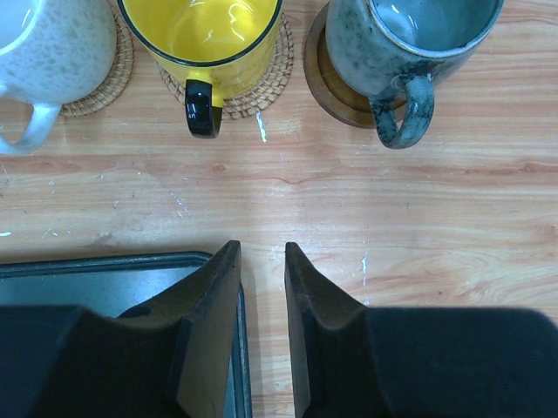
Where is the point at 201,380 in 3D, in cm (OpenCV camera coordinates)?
(-1.6, 3.8, 7.4)

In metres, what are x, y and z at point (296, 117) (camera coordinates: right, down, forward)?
(0.016, -0.073, 0.274)

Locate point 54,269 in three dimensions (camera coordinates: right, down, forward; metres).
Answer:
(-0.170, 0.048, 0.257)

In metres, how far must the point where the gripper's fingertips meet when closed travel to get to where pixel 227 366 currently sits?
0.050

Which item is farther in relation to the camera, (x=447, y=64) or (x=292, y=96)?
(x=292, y=96)

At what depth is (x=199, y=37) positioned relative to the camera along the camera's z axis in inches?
10.14

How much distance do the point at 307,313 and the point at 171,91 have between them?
241 mm

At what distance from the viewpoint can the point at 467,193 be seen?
0.285 m

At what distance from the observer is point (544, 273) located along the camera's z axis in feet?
0.959

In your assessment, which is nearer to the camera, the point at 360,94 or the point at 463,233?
the point at 360,94

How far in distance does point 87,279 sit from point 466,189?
1.053ft

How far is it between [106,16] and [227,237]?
0.568 feet

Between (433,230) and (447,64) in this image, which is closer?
(447,64)

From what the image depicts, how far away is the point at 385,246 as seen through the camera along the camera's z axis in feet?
0.930

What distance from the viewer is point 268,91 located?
0.876 feet

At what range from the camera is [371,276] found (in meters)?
0.284

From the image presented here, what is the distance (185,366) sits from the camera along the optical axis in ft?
0.199

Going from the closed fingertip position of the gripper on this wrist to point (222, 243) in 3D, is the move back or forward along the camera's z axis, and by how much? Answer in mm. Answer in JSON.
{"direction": "forward", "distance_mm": 127}

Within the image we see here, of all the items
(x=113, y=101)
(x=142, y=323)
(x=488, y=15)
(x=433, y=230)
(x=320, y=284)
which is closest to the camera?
(x=142, y=323)

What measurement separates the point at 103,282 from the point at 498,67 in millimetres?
370

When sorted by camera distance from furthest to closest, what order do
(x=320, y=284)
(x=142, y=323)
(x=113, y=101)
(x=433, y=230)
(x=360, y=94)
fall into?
1. (x=433, y=230)
2. (x=113, y=101)
3. (x=360, y=94)
4. (x=320, y=284)
5. (x=142, y=323)

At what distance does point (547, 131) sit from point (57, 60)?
1.210 ft

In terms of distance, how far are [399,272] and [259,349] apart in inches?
5.29

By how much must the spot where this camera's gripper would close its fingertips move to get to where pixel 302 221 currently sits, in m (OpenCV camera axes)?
(0.028, -0.007, 0.129)

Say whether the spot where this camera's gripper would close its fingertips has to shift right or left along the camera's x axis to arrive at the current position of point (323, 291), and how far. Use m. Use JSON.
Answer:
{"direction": "right", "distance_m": 0.019}

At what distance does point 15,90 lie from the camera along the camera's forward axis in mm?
196

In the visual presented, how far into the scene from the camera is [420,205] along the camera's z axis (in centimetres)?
28.3
